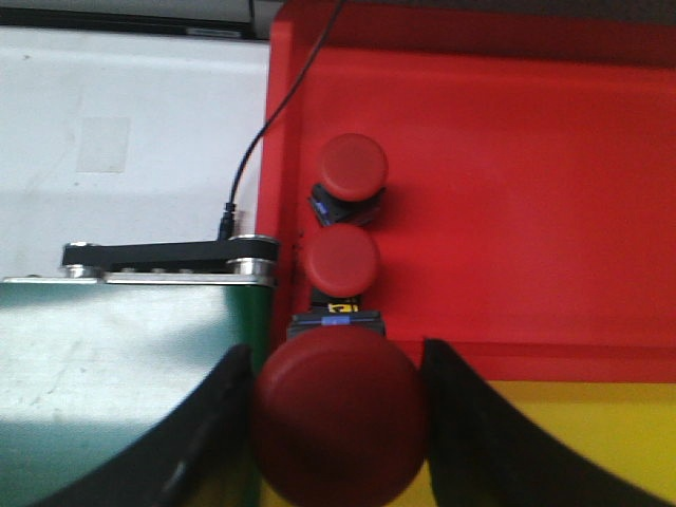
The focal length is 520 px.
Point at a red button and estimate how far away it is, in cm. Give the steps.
Location: (341, 417)
Edges: (250, 416), (428, 416)
Size in the image = 428 - 250 = 178 px
Real size ≈ 3.3 cm
Distance from the camera = focal length * real size / size in the image = 520 * 3.3 / 178 = 9.6 cm
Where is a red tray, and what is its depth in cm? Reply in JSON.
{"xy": [524, 129], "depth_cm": 37.5}
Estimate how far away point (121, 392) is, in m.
0.240
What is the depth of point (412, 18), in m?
0.357
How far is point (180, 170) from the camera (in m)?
0.350
